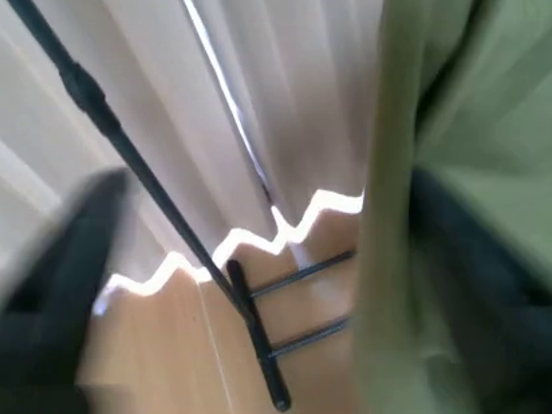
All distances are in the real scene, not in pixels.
[request] What is the direct line distance between point (296,141) and point (202,229)?
[reply] Roughly 343 mm
[request] Which is the far one, point (225,189) or point (190,62)?
[reply] Point (225,189)
[request] What's the depth of point (256,39) in this frame?
[reply] Roughly 733 mm
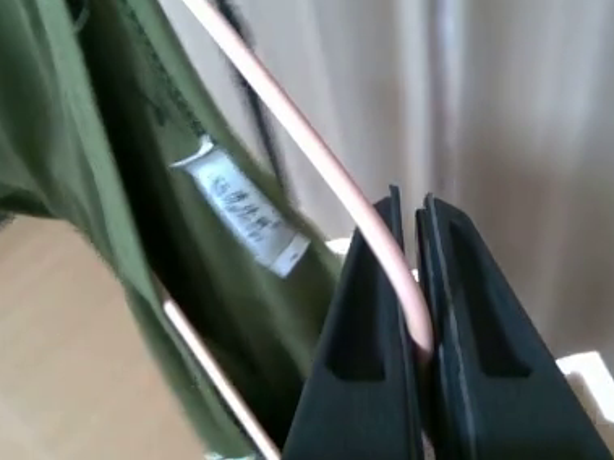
[request] What is the direct line distance between point (494,20) and point (485,62)?
[reply] Roughly 61 mm
[request] Which is the far one, point (15,293) or point (99,425)?
[reply] Point (15,293)
[request] What's the depth of point (65,365) in this frame?
[reply] Roughly 1339 mm
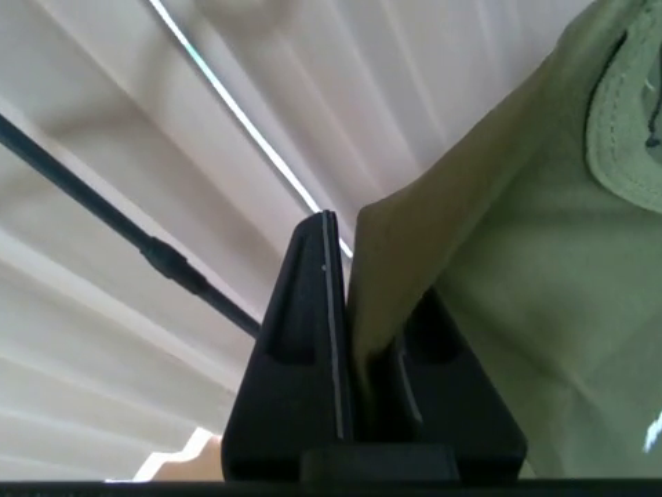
[request] What is the direct line distance between point (349,102) and point (261,231)?
[reply] Roughly 295 mm
[request] Which is the far one, point (349,102) or point (261,231)?
[reply] Point (261,231)
[request] What's the depth of point (290,91) in this frame?
[reply] Roughly 668 mm
